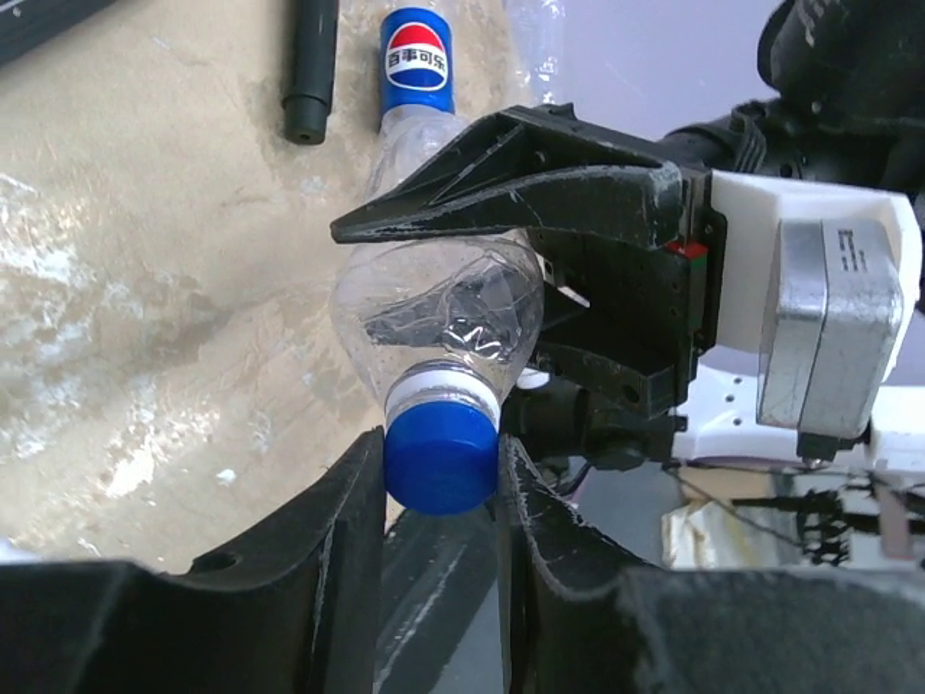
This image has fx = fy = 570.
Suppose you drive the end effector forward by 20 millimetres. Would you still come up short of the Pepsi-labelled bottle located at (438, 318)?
Yes

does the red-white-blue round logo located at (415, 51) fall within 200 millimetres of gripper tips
No

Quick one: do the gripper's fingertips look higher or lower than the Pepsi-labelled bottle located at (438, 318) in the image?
The gripper's fingertips are lower in the image.

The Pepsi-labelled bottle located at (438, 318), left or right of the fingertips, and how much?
The horizontal offset in the image from the tool tip to the Pepsi-labelled bottle located at (438, 318) is 1 millimetre left.

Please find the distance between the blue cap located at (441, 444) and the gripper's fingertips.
Straight-line range from the fingertips to the blue cap located at (441, 444): 18 millimetres.

